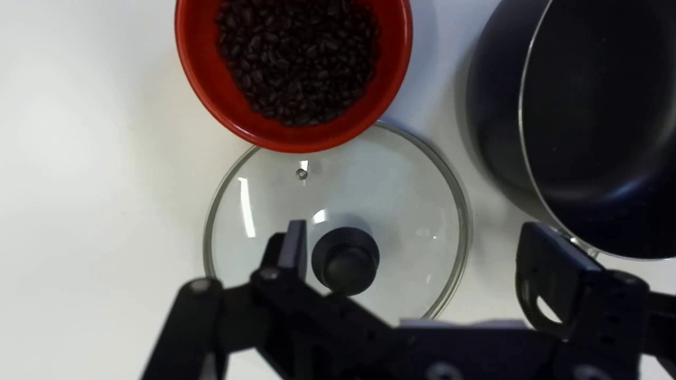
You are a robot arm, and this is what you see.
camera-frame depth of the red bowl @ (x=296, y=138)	0.29 m
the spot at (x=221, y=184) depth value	0.34 m
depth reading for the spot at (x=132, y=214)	0.34 m
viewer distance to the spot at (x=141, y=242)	0.34 m
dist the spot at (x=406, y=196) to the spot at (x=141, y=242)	0.24 m
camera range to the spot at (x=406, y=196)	0.37 m
